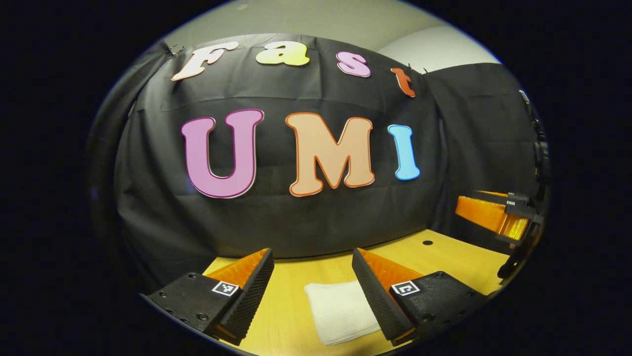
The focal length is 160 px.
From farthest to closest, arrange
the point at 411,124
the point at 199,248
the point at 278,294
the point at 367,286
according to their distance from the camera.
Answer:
the point at 411,124 → the point at 199,248 → the point at 278,294 → the point at 367,286

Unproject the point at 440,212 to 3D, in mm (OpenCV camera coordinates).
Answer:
(743, 211, 709)

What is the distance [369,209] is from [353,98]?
0.52 metres

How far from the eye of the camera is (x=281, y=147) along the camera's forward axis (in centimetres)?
48.1

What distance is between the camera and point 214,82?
1.342 feet

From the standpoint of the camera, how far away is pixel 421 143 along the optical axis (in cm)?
66.5

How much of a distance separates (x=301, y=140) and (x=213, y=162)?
30.3 cm

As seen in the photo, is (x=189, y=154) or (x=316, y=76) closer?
(x=189, y=154)

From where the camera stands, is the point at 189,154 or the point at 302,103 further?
the point at 302,103

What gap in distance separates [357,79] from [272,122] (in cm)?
46.8

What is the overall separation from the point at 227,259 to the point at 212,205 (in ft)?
0.98

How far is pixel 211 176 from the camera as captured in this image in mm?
436

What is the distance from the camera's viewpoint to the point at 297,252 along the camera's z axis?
0.56m

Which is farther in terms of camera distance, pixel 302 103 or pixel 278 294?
pixel 302 103

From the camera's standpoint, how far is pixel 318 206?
20.99 inches

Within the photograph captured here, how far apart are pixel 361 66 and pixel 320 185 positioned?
73.5 centimetres

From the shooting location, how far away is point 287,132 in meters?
0.49

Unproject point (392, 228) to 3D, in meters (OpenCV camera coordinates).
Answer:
(0.350, 0.247, 0.635)

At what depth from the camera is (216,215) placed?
0.46 meters

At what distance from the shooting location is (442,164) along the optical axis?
27.08 inches

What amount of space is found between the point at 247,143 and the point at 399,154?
598 mm

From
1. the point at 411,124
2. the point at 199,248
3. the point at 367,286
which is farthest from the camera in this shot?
the point at 411,124

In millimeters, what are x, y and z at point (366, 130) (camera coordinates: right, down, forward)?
(195, -221, 562)
